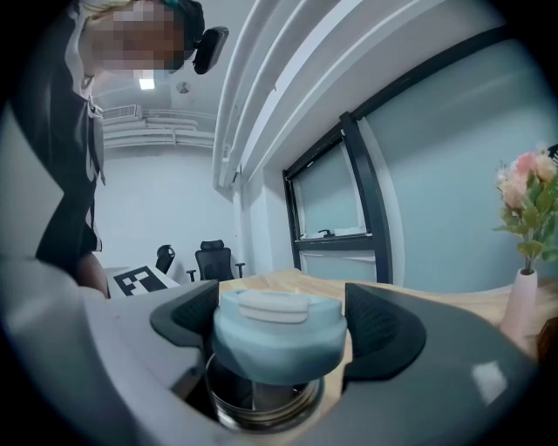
Input: distance pixel x=187, y=179 and the pale blue lid at x=277, y=335
Output: 2.56 meters.
Input: Along the viewing direction, how far away is the pale blue lid at x=277, y=335?
Output: 0.05 meters.
Input: What's the depth to pixel x=301, y=163?
Output: 1.25 meters.
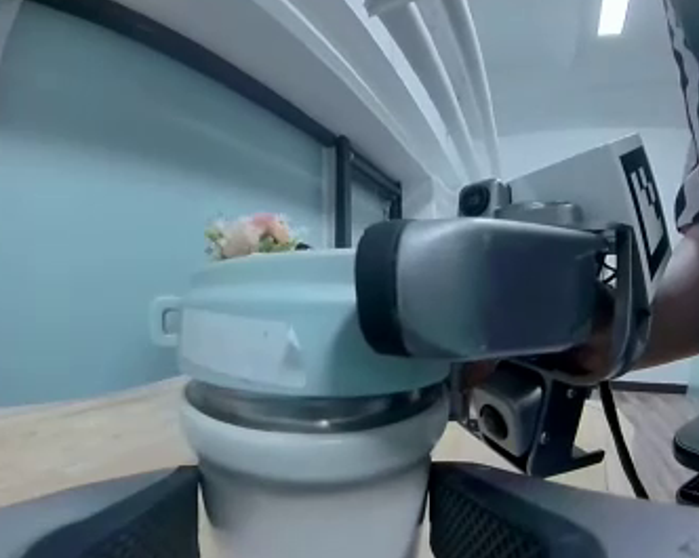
Input: distance pixel x=161, y=445 and pixel x=327, y=93
Output: 1.45 meters.
Input: Along the viewing direction, how far away is pixel x=327, y=93?
Output: 1.33 meters.
Input: What's the depth to pixel x=226, y=516?
Output: 0.06 meters.
